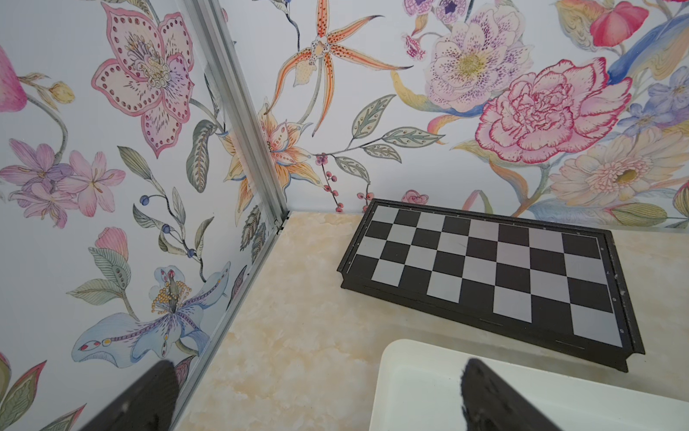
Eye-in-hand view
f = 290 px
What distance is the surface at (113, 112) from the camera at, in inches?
Around 11.6 inches.
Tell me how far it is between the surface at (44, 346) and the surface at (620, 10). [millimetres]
Looks like 648 millimetres.
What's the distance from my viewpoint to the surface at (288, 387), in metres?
Roughly 0.343 metres.
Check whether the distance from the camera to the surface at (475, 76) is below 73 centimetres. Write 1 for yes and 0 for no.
1
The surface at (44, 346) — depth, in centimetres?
I'd estimate 24.9 centimetres.
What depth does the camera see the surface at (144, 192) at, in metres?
Approximately 0.336 metres.
